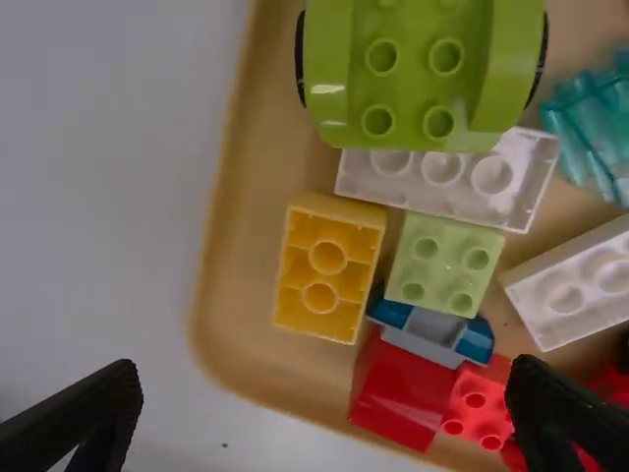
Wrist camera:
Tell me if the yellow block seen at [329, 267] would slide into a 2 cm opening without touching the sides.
no

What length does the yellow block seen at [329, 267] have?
5.3 cm

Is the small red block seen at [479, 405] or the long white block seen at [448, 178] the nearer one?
the long white block

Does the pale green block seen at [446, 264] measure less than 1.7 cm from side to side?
no

